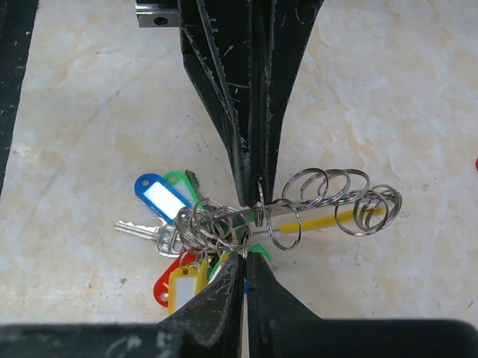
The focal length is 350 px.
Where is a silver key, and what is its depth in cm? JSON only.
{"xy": [164, 236], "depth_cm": 25.3}
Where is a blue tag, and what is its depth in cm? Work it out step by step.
Location: (154, 191)
Edges: (149, 207), (170, 185)
Span in pixels = sqrt((170 - 149)^2 + (207 - 185)^2) = 30 px
Physical span: about 2.2 cm
Distance from the camera = focal length * physical span / span in pixels = 350 * 2.2 / 30 = 25.7 cm
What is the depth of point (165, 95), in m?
0.290
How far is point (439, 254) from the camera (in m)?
0.297
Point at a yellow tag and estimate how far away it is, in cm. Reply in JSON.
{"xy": [188, 279], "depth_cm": 22.9}
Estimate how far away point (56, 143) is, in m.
0.259
